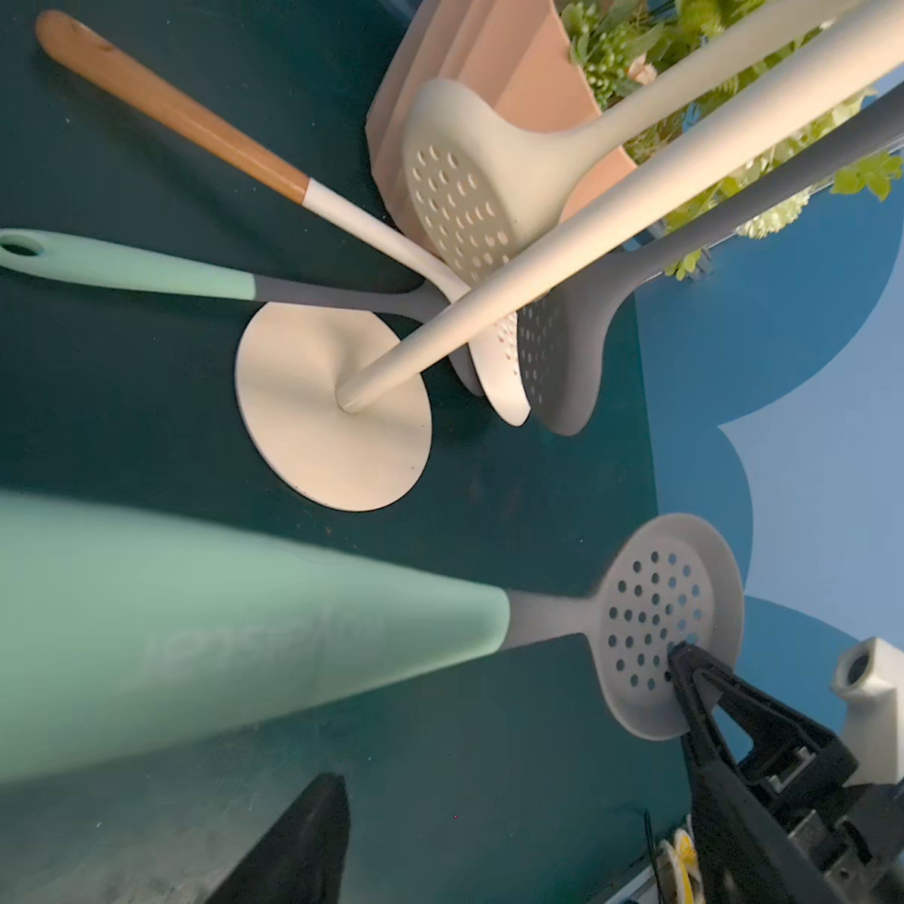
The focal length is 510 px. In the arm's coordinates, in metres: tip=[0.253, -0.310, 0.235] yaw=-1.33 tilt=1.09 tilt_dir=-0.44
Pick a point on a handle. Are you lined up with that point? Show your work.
Handle: at (71, 258)
Spot straight below the gripper: (150, 704)
Gap right in the picture ≈ -0.065 m
Gap up in the picture ≈ 0.183 m
Picture right, in the arm's axes = (cos(yaw), sin(yaw)) = (cos(-1.33), sin(-1.33)) = (0.238, -0.971)
Picture up, in the arm's axes = (-sin(yaw), cos(yaw)) = (0.971, 0.238)
Move = gap right × picture right + gap up × picture up = -0.065 × (0.238, -0.971) + 0.183 × (0.971, 0.238) = (0.162, 0.107) m
New position = tip + move = (0.253, -0.310) + (0.162, 0.107) = (0.415, -0.203) m
Distance to move = √(0.162² + 0.107²) = 0.194 m
Lined up (within 0.02 m)? 0.194 ≥ 0.02, so no
